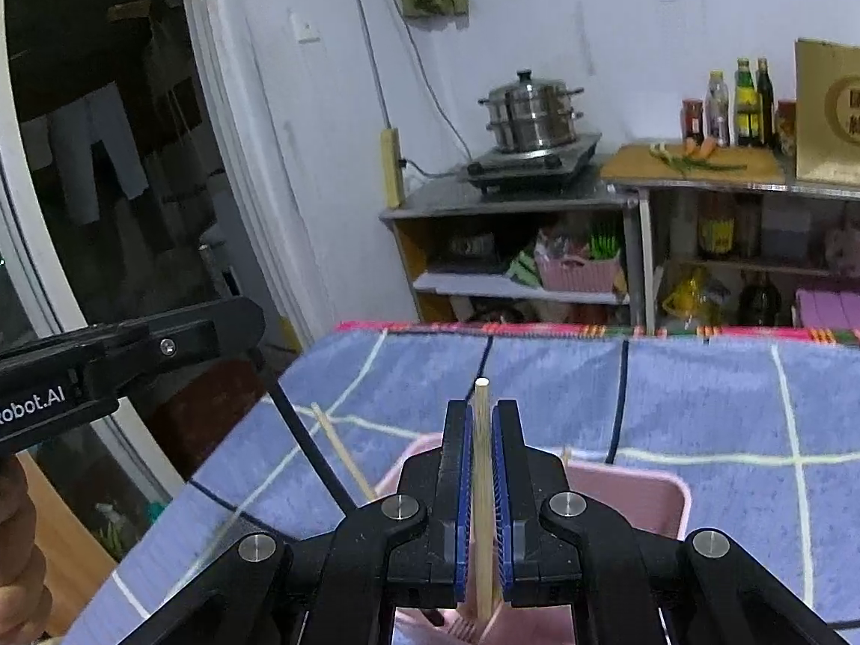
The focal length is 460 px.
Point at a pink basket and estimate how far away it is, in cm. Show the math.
Pixel: (577, 274)
Edges: (539, 275), (617, 272)
Span in the image = sqrt((617 - 539)**2 + (275 - 272)**2) = 78 px
Actual span ~ 21.1 cm
Distance from the camera = focal length * actual span / span in the image = 460 * 21.1 / 78 = 124.4 cm
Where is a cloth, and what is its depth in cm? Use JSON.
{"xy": [818, 453], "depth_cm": 29.6}
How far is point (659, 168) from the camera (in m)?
0.995
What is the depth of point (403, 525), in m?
0.072
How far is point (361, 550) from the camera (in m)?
0.065
